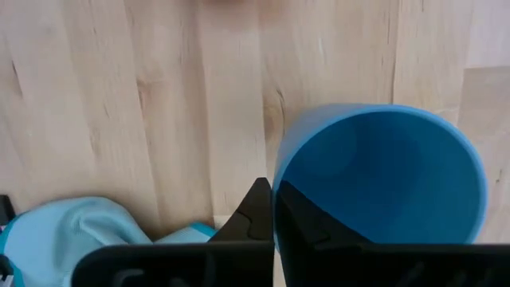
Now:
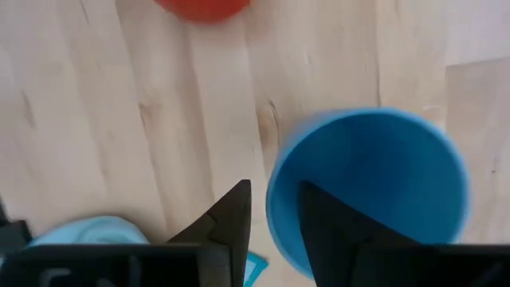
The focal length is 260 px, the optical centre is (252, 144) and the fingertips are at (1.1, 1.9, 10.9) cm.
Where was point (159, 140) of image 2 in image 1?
[156, 121]
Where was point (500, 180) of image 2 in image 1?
[503, 190]
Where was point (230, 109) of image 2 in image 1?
[234, 94]
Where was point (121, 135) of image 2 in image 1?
[115, 112]
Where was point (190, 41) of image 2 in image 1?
[196, 11]
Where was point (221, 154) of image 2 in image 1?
[220, 141]
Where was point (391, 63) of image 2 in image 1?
[409, 59]
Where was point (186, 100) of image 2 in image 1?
[188, 80]
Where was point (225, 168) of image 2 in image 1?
[225, 156]
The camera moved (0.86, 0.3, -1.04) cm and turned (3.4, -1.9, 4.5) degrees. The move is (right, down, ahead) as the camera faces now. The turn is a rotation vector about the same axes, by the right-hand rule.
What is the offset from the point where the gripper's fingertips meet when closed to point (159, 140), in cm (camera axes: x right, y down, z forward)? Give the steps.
Match in image 1: (156, 121)
Lens distortion: small
Without the rotation = (156, 121) rotated by (-3.4, 1.9, -4.5) degrees = (165, 144)
Shift in x = 165 − 159 = 6 px, too small to triangulate
Depth ≈ 20.9 cm
Right of the camera = (x − centre x) × depth / focal length = (159 − 252) × 20.9 / 260 = -7.5 cm
Down from the camera = (y − centre y) × depth / focal length = (140 − 144) × 20.9 / 260 = -0.3 cm
Offset = (right, down, depth) − fingertips = (-7.5, -0.3, 20.9) − (1.1, 1.9, 10.9) = (-8.6, -2.2, 10.0) cm
Is that point where the fingertips would close? no
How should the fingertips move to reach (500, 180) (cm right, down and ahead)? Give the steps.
Match in image 1: (503, 190)
Lens distortion: small
Without the rotation = (503, 190) rotated by (-3.4, 1.9, -4.5) degrees = (527, 187)
Shift in x = 527 − 500 = 27 px
Pixels from centre = 527 − 252 = 275 px
Depth = (focal length × move right − pixels from centre × move ahead) / shift = (260 × 0.86 − 275 × (-1.04)) / 27 = (223.6 − (-286)) / 27 = 509.6 / 27 = 18.9 cm
Right of the camera ≈ 18.2 cm
Down from the camera ≈ 2.6 cm
Offset = (right, down, depth) − fingertips = (18.2, 2.6, 18.9) − (1.1, 1.9, 10.9) = (17.1, 0.7, 8.0) cm
Is that point where the fingertips would close? no
